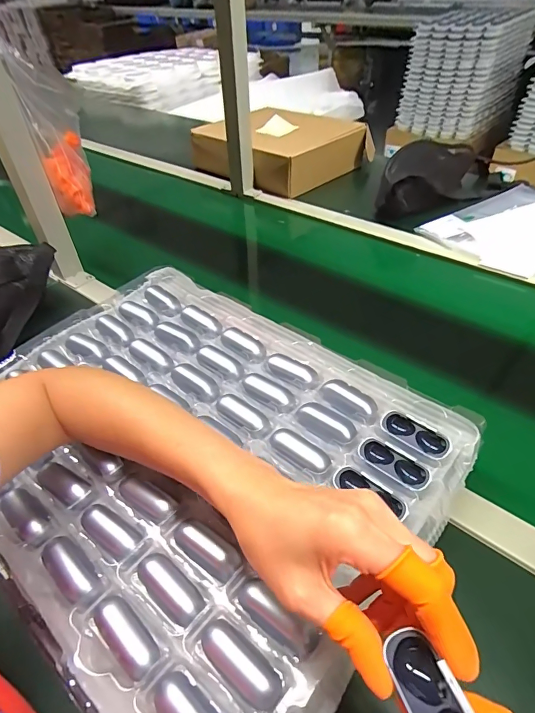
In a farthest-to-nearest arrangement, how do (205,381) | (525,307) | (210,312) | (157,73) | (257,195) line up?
(157,73), (257,195), (525,307), (210,312), (205,381)

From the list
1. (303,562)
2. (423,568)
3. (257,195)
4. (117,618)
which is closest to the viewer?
(423,568)

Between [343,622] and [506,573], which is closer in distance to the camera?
[343,622]

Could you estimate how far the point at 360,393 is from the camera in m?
0.394

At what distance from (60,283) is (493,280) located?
0.698 meters

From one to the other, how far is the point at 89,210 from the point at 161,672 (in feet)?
1.917

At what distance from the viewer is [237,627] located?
0.251 m

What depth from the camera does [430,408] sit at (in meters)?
0.365

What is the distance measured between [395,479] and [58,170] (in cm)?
63.4

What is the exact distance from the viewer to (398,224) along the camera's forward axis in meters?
0.817

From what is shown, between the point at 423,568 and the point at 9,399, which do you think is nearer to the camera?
the point at 423,568

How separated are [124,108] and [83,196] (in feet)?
4.556

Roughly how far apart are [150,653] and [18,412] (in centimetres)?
19.7

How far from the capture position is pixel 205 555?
0.284 meters

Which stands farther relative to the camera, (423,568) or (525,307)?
(525,307)

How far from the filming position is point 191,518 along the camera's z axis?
304 mm

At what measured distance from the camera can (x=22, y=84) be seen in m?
0.570

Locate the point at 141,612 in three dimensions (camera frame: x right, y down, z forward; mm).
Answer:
(-87, 178, 259)

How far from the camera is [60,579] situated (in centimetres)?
27.1

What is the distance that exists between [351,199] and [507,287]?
0.507 m

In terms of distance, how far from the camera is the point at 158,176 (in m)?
1.110

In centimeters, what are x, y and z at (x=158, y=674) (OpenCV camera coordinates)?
(-6.9, 20.3, 23.3)

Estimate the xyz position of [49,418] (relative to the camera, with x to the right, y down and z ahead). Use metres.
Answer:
(-0.169, 0.051, 0.310)
